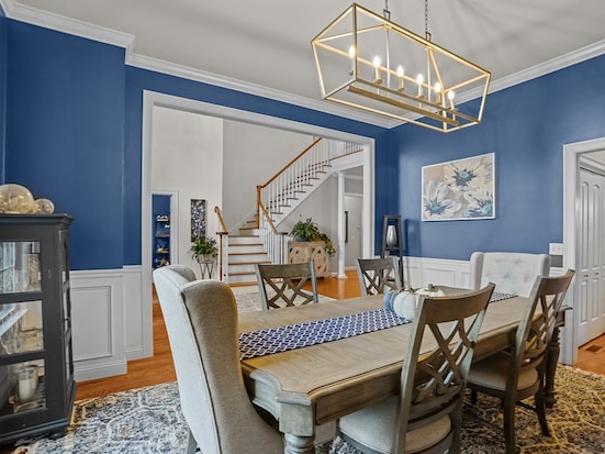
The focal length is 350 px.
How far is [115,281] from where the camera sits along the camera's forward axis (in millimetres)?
2972

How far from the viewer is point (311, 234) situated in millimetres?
8454

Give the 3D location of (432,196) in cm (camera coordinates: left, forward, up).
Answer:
(-169, 452, 40)

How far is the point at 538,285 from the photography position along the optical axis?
169 cm

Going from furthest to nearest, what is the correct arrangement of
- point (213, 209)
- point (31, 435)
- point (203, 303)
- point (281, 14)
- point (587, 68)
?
point (213, 209) > point (587, 68) > point (281, 14) > point (31, 435) > point (203, 303)

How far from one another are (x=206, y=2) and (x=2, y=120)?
5.70 ft

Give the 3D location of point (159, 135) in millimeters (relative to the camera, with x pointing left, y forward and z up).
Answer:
(3053, 7437, 1950)

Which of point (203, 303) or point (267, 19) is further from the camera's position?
point (267, 19)

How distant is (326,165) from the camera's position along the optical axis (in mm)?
8991

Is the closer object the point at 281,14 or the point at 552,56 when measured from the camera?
the point at 281,14

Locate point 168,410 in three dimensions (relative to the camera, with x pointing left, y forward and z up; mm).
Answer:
(911, 2375, -1248)

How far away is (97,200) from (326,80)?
8.63 feet

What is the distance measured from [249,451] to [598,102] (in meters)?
3.87

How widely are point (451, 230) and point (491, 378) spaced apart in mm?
2660

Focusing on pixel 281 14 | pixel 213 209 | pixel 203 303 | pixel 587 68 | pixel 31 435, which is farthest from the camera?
pixel 213 209

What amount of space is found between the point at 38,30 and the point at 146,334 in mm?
2703

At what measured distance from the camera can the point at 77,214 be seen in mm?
2799

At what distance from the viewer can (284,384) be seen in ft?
3.75

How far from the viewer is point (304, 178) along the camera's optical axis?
9220mm

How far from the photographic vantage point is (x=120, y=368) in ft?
9.73

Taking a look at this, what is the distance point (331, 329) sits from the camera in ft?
5.84

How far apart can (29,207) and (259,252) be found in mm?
6029

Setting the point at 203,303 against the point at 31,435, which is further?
the point at 31,435
